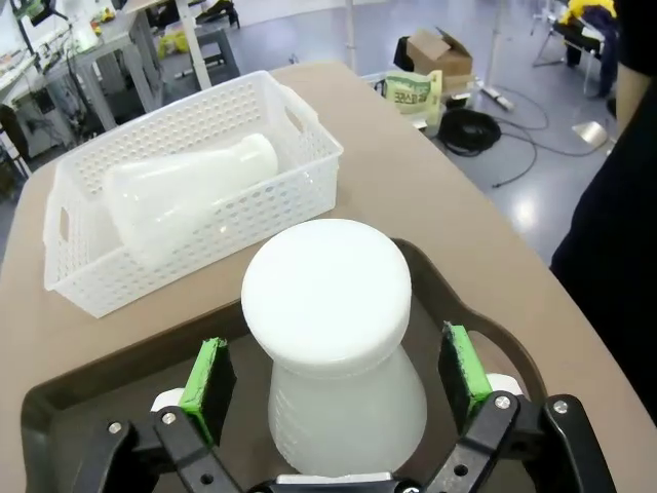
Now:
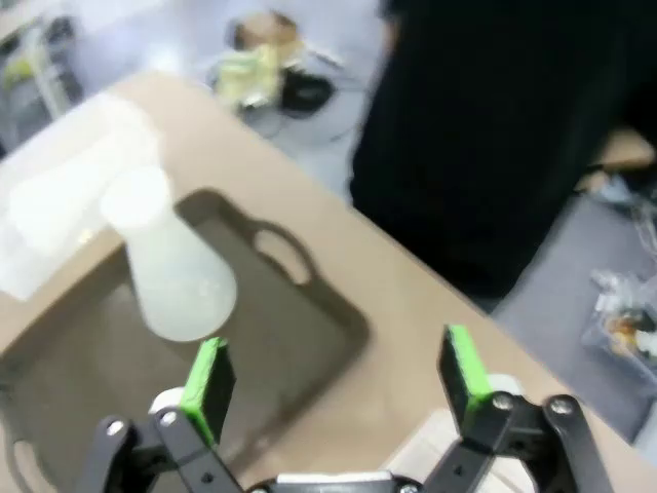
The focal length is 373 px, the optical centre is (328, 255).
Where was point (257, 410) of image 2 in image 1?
out of view
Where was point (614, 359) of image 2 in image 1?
out of view
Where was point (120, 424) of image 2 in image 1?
on the gripper
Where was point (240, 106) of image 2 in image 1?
hidden
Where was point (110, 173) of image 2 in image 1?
[253, 175]
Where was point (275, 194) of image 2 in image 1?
[487, 270]
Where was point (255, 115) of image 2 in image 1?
hidden
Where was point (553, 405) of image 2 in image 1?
on the gripper
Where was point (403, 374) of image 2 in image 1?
out of view
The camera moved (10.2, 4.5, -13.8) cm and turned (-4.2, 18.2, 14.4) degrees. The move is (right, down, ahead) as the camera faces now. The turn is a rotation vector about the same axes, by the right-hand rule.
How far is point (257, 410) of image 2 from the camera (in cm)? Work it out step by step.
Match in image 1: out of view, so can't triangulate
Estimated depth ≈ 32.7 cm
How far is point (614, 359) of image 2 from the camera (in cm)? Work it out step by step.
Match in image 1: out of view, so can't triangulate
Estimated depth ≈ 125.8 cm
